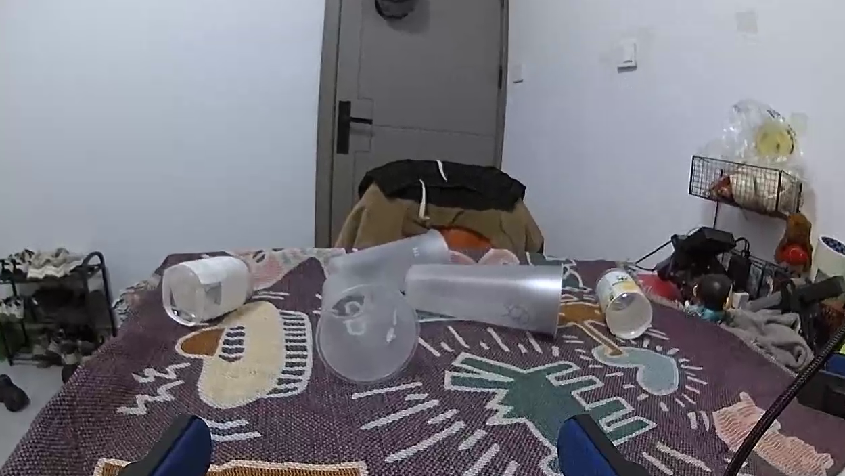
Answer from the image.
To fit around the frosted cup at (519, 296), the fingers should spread 7 cm.
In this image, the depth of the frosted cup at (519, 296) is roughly 44 cm.
